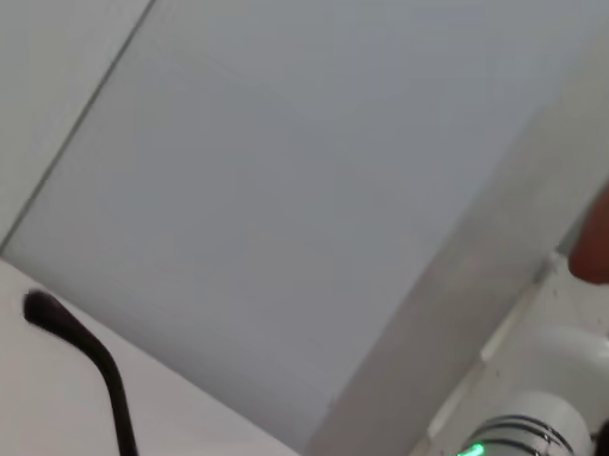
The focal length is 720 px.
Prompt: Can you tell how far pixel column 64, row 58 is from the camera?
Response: 0.656 m.

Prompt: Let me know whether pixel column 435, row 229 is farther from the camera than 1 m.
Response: No.

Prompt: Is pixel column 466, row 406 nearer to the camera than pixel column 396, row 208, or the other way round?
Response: Pixel column 396, row 208.

